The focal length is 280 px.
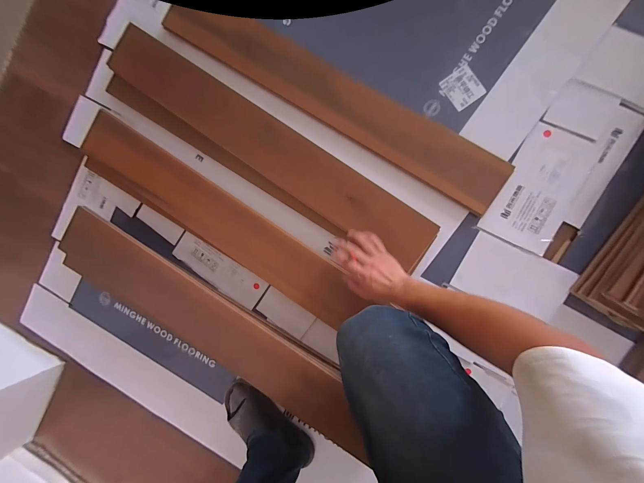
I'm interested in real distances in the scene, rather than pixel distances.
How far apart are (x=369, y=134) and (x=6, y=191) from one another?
1.20m

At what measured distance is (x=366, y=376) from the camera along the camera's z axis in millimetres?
386

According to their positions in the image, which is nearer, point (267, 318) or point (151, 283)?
point (151, 283)

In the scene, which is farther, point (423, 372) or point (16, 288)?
point (16, 288)

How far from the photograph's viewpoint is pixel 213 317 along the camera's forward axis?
66.3cm

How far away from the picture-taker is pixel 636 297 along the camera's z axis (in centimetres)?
51.0

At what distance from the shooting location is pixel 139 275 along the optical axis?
0.60 metres

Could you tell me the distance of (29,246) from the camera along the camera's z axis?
997 mm

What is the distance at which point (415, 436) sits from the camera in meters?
0.35

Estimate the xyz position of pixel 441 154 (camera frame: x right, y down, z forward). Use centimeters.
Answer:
(26.7, -19.4, 63.3)

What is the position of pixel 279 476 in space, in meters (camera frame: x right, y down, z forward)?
(-0.086, 0.472, 0.570)

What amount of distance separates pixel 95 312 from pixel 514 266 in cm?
109.0

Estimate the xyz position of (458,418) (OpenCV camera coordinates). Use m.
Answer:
(0.168, 0.217, 0.348)

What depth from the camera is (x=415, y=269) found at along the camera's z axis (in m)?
0.65

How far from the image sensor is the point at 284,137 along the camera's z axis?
2.177 feet

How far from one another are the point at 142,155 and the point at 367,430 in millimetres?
757

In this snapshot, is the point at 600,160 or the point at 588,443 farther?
the point at 600,160

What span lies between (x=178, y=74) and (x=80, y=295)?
65.2 centimetres

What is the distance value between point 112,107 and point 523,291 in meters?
1.14

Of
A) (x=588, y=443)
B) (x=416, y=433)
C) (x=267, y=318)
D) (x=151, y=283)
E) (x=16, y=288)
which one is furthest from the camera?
(x=16, y=288)

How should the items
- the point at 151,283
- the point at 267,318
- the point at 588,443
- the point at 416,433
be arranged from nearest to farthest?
the point at 588,443 → the point at 416,433 → the point at 151,283 → the point at 267,318

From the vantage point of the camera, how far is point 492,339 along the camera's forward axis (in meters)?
0.41

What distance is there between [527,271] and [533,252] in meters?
0.04
